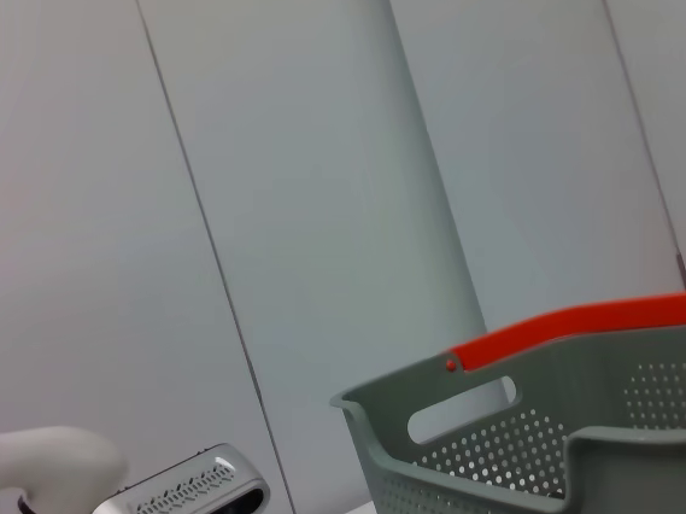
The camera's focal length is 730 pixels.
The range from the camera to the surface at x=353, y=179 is 38 inches.
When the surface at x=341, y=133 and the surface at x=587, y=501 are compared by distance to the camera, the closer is the surface at x=587, y=501.
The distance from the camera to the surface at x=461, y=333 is 39 inches.
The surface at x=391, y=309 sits 38 inches from the camera.
